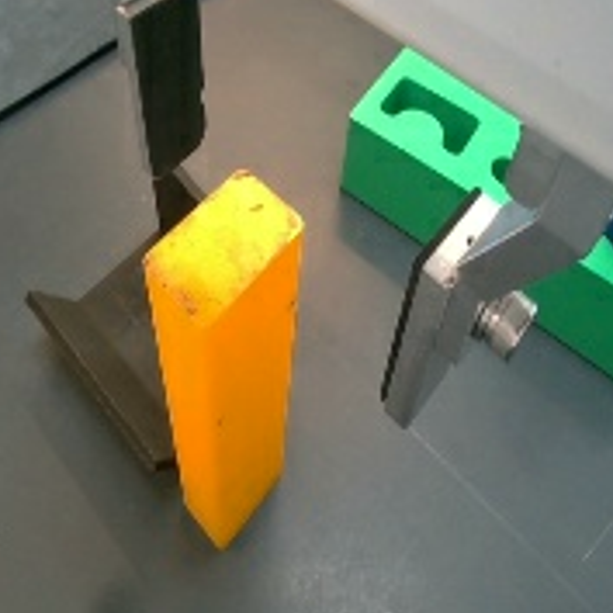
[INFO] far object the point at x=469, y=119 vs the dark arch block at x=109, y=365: the point at x=469, y=119
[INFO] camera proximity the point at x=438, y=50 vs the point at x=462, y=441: the point at x=438, y=50
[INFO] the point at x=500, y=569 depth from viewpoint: 29.3 cm
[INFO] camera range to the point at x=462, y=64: 7.9 cm
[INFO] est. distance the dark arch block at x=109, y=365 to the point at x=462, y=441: 21.1 cm
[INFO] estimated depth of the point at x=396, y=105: 42.1 cm
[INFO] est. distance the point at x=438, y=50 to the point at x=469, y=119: 33.9 cm
